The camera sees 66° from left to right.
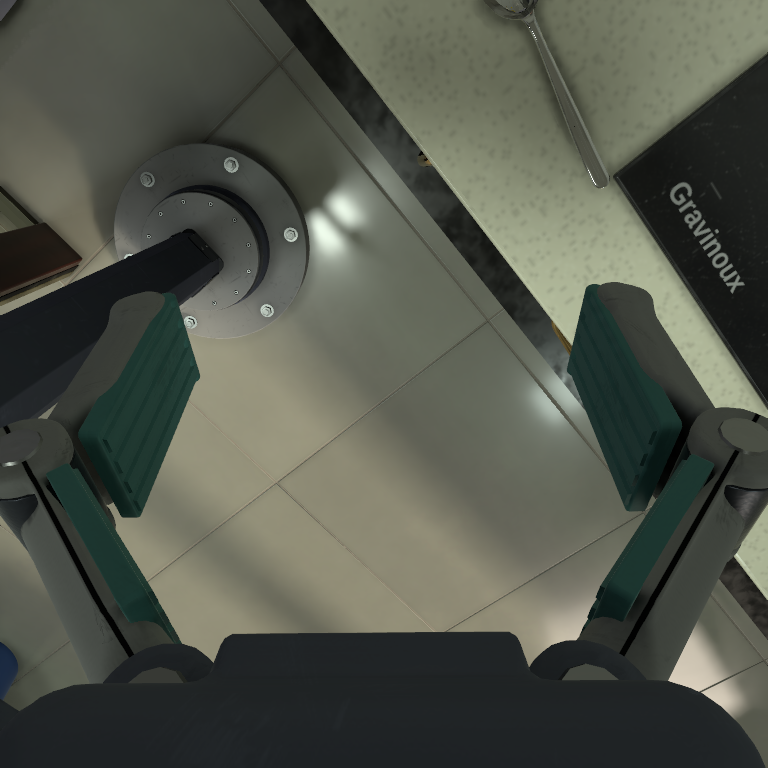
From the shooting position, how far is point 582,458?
1302 mm

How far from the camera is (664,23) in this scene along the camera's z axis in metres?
0.29

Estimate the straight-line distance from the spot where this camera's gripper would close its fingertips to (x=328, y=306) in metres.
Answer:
1.06

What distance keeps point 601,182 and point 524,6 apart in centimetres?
9.5

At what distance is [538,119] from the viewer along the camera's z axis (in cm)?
30.9

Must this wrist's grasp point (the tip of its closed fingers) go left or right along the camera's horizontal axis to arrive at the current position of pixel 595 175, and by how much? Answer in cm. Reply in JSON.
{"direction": "right", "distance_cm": 11.5}

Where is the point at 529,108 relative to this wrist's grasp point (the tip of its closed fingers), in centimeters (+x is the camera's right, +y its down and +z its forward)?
(7.7, -13.4, 17.1)

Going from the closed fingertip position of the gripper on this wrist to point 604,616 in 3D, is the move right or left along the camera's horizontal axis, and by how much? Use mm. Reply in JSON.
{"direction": "right", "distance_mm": 30}

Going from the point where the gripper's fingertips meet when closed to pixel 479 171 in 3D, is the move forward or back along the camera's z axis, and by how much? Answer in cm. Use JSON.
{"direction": "forward", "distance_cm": 18.4}

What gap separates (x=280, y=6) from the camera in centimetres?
97.6

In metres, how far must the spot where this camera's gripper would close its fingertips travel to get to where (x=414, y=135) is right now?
0.22

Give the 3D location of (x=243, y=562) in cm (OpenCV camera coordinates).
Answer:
(-34.6, 44.0, 144.0)

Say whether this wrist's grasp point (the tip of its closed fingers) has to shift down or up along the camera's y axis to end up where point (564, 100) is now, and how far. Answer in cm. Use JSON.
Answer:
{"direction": "up", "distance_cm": 13.4}

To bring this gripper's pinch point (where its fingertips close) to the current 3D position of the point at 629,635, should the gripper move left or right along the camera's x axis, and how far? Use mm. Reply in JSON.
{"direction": "right", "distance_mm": 33}

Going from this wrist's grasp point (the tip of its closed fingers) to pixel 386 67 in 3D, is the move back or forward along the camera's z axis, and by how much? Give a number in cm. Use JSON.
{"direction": "forward", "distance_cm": 16.5}

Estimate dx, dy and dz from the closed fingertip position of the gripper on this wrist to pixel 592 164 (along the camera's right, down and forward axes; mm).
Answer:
(113, -107, 179)

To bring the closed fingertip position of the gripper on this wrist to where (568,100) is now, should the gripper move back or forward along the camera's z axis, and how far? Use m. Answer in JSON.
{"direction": "forward", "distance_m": 0.162}

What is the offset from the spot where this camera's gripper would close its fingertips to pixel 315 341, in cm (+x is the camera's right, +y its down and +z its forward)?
(-14.1, -7.7, 107.2)
